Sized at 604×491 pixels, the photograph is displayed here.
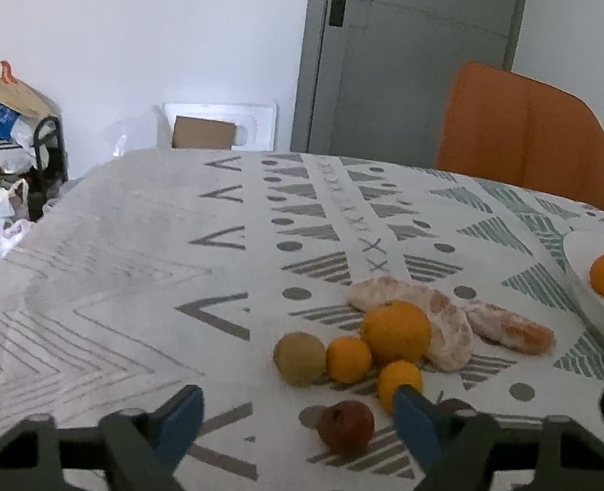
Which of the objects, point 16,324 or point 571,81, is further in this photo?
point 571,81

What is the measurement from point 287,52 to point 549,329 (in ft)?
5.067

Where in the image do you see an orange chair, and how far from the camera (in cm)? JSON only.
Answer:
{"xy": [526, 136], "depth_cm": 78.8}

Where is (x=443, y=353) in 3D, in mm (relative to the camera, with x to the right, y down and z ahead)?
(82, 61, 228)

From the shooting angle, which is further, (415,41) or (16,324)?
(415,41)

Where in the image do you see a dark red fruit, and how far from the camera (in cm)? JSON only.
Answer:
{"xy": [346, 426], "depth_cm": 17.0}

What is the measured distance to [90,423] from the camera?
0.166 m

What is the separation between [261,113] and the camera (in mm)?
1650

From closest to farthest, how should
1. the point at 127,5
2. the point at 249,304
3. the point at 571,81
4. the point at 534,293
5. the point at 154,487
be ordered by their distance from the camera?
the point at 154,487 → the point at 249,304 → the point at 534,293 → the point at 571,81 → the point at 127,5

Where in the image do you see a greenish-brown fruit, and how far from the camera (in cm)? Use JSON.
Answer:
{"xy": [300, 358], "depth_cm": 20.3}

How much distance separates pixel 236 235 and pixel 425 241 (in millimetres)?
154

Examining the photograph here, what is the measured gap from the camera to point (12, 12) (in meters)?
1.300

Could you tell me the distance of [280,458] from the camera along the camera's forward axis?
0.557 feet

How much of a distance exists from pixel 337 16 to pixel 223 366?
5.263 ft

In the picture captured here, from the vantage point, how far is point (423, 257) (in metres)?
0.323

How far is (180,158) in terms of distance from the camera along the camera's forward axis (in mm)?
477

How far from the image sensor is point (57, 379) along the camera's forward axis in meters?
0.185

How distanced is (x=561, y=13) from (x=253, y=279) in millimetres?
1665

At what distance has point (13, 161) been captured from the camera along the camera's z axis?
1438 mm

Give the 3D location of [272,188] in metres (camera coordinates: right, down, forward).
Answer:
(-0.030, -0.058, 0.419)
